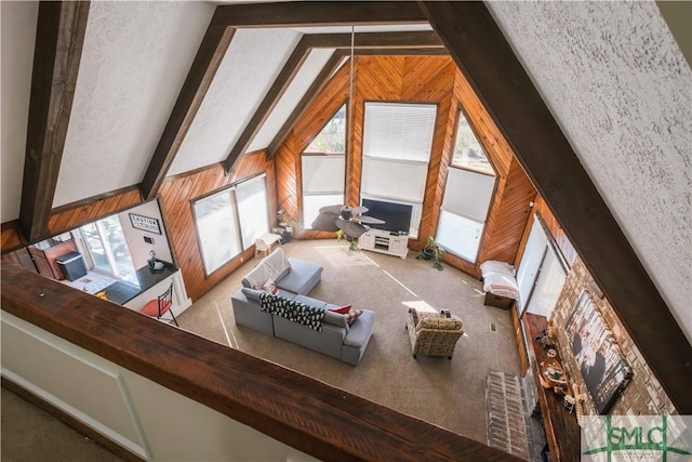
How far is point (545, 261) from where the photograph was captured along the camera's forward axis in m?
4.53

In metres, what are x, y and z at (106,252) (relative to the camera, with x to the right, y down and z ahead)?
(-4.93, 0.44, 6.42)

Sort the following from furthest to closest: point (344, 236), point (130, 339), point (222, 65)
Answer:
point (344, 236) > point (222, 65) > point (130, 339)

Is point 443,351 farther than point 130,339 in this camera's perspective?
Yes

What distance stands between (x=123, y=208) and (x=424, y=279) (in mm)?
5372

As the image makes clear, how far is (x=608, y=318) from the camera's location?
2.93 meters

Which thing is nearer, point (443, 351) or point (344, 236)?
point (443, 351)

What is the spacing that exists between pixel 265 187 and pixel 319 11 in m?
4.89

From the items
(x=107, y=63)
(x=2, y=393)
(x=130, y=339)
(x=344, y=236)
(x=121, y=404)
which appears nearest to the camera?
(x=130, y=339)

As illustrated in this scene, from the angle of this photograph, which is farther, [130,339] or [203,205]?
[203,205]

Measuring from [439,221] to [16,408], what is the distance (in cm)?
664

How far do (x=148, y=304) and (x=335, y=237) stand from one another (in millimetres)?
4407

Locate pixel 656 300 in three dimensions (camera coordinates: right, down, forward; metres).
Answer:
(1.41, 0.31, 1.42)

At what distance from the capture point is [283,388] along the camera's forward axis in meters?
0.72

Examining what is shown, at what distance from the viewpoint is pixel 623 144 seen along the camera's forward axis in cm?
93

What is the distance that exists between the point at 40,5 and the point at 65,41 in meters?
0.22

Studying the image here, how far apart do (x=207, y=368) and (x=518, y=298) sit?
224 inches

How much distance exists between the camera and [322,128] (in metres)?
7.00

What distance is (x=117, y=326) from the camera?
0.91 m

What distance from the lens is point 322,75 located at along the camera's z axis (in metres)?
5.85

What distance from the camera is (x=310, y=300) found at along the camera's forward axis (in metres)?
5.21

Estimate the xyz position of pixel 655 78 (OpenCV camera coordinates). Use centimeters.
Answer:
(61, -30, 62)

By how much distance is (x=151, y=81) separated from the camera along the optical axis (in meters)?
3.16
